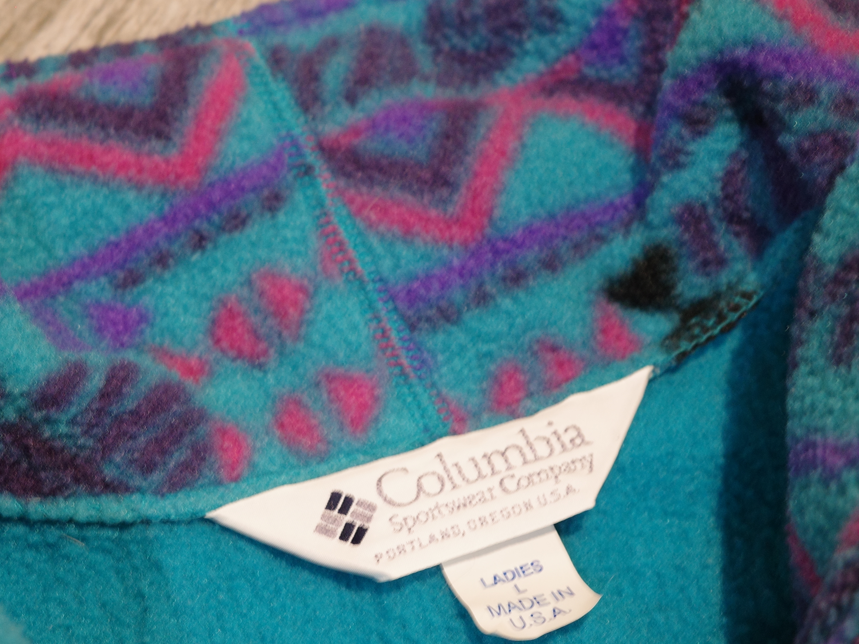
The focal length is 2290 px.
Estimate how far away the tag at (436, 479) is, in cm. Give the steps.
Endpoints: (207, 516), (652, 370)
True size ≈ 7.1 cm
Size in the image = √((652 - 207)² + (516 - 370)²) = 468 px
Distance from the camera = focal length · true size / size in the image = 2290 · 7.1 / 468 = 34.7 cm
